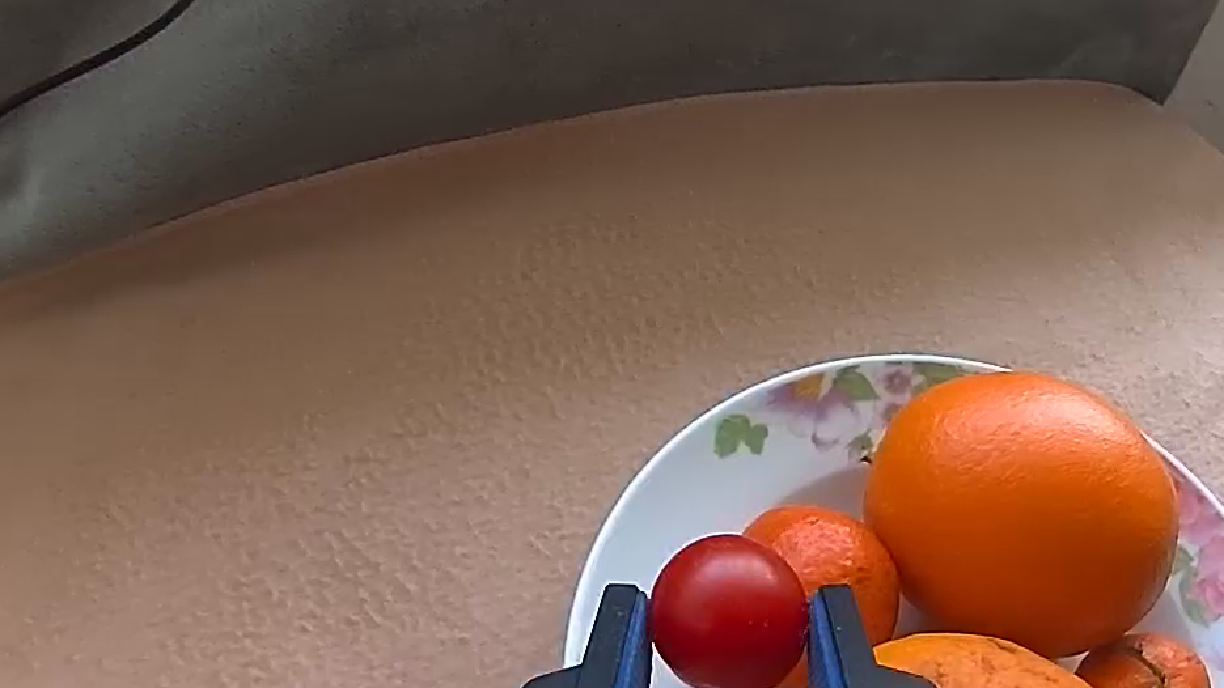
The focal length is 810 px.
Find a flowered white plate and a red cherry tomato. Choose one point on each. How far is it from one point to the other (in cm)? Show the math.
Flowered white plate: pixel (784, 438), depth ≈ 20.4 cm
Red cherry tomato: pixel (727, 598), depth ≈ 11.4 cm
Gap across the image ≈ 2.4 cm
Depth gap = 20.4 - 11.4 = 9.0 cm
Straight-line distance = √(gap across the image² + depth gap²) = √(2.4² + 9.0²) = 9.3 cm
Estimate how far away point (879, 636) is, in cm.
15.8
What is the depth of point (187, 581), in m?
0.174
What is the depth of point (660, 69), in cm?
29.3
